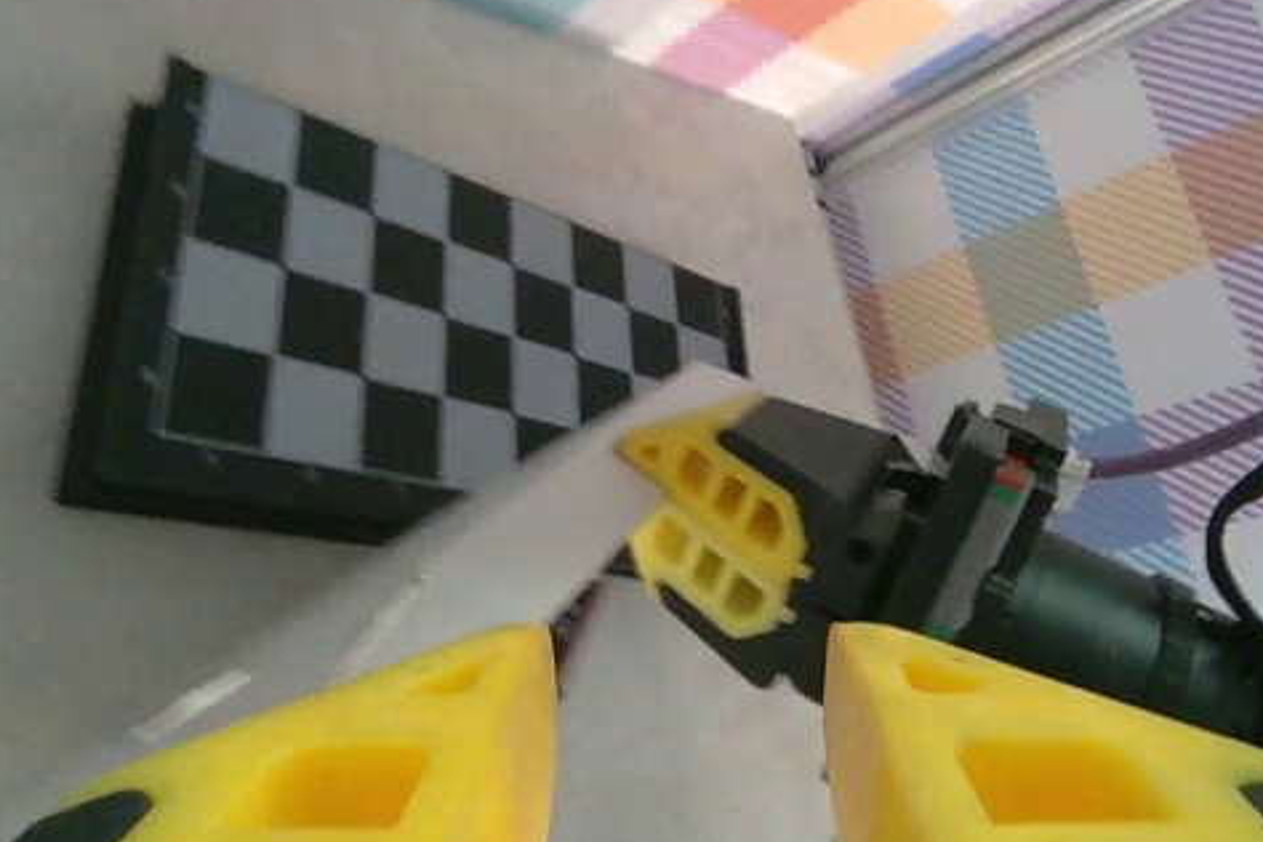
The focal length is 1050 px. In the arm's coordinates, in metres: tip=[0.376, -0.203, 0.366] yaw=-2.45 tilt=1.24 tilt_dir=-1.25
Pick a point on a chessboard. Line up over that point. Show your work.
Chessboard: at (339, 331)
Spot straight below the gripper: below the image
Error right in the image ≈ 0.099 m
Error up in the image ≈ 0.217 m
Image right, in the arm's axes = (cos(yaw), sin(yaw)) = (cos(-2.45), sin(-2.45)) = (-0.770, -0.638)
Image up, in the arm's axes = (-sin(yaw), cos(yaw)) = (0.638, -0.770)
Move = error right × image right + error up × image up = 0.099 × (-0.770, -0.638) + 0.217 × (0.638, -0.770) = (0.062, -0.230) m
Goal = tip + move = (0.376, -0.203) + (0.062, -0.230) = (0.438, -0.433) m
Distance to move = √(0.062² + (-0.230)²) = 0.238 m
Lined up before moving (within 0.02 m)? 0.238 ≥ 0.02, so no
